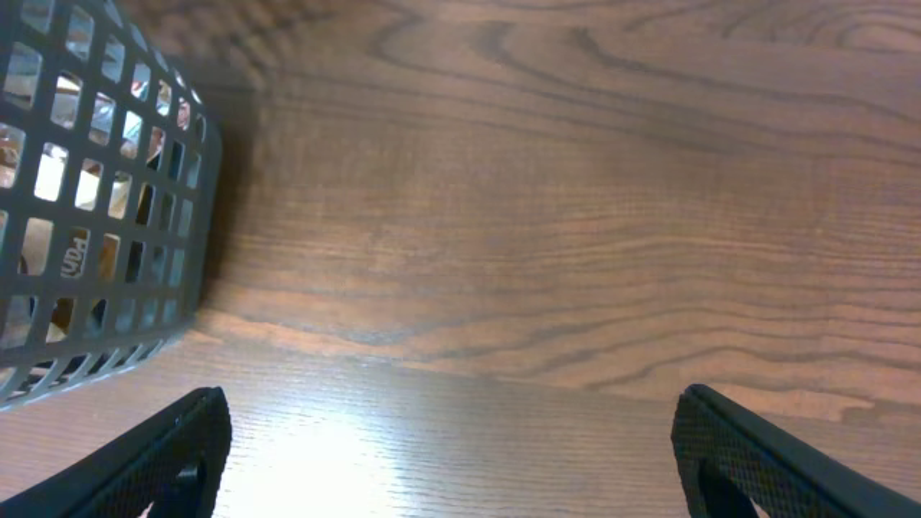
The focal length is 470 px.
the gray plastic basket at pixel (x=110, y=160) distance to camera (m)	0.255
